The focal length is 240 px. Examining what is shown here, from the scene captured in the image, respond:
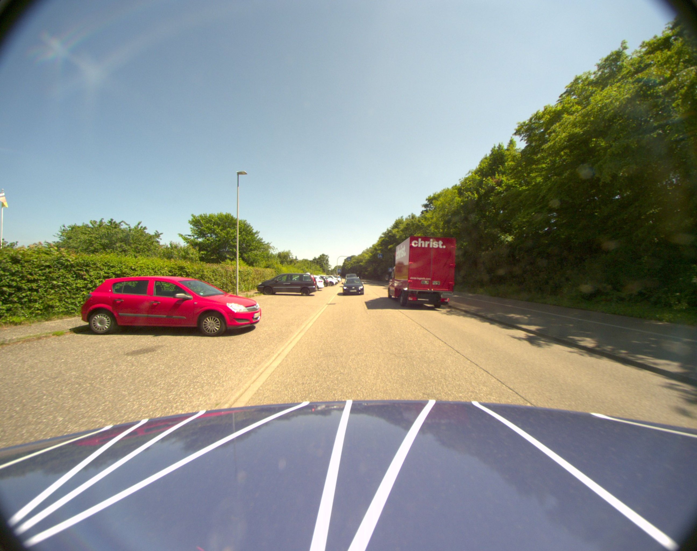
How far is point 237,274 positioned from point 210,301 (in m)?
12.6

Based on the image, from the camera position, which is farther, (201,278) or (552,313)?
(201,278)

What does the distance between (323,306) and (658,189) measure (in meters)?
14.0

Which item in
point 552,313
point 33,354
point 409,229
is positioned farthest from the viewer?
point 409,229

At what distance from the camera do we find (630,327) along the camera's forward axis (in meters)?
7.90

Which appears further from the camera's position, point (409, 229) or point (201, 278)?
point (409, 229)

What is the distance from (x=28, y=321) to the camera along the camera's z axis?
6.43m

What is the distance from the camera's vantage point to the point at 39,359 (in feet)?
15.1

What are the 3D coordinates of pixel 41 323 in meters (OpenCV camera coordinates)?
(-8.42, 1.24, 6.68)

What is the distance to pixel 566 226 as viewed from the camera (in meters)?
11.9

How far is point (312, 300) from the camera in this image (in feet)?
54.1

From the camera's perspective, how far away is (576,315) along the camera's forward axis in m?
10.2

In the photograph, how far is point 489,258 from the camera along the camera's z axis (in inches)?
664

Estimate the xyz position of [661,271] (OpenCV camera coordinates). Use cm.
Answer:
(1132, -26, 890)

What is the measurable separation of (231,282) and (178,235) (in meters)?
17.2

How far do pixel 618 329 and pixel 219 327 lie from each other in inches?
461

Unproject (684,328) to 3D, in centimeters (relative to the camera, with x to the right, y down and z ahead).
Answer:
(954, 142, 698)

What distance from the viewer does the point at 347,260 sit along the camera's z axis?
55.2m

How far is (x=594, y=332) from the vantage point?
7424 millimetres

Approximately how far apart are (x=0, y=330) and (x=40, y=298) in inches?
42.8

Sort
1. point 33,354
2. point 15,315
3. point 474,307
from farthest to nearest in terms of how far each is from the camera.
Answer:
point 474,307
point 15,315
point 33,354

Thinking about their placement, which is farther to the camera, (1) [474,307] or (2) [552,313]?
(1) [474,307]

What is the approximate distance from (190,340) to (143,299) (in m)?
1.47
